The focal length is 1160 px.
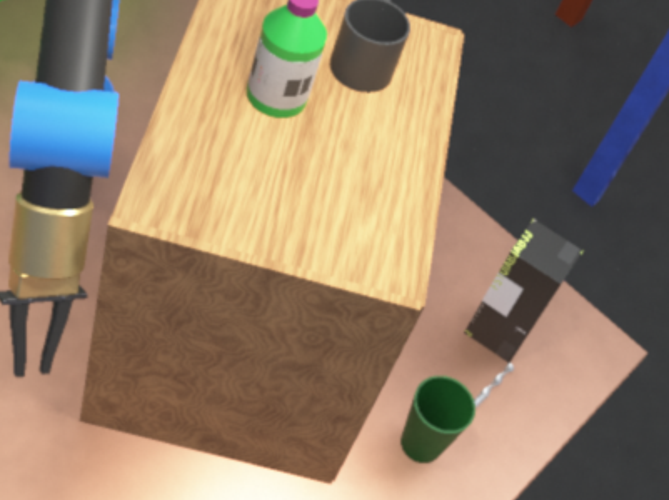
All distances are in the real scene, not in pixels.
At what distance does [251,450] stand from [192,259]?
1.160 ft

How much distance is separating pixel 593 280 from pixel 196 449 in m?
1.714

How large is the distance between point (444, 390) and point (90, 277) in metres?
0.473

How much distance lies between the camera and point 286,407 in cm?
129.6

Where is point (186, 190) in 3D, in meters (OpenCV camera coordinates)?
(-0.144, -0.058, 1.138)

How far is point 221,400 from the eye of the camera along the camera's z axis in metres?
1.307

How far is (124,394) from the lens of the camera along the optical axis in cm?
133.0

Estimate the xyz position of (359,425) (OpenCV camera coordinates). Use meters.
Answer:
(0.028, 0.194, 1.301)

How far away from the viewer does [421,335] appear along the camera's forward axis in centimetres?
157.4

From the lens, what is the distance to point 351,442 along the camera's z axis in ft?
4.371

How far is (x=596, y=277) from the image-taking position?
2.911m

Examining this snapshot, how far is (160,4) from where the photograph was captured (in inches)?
72.27

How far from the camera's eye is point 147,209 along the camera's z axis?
1.115 m

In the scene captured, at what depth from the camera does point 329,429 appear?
4.322 ft

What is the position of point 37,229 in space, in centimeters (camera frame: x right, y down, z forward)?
(-28.2, -2.1, 112.8)
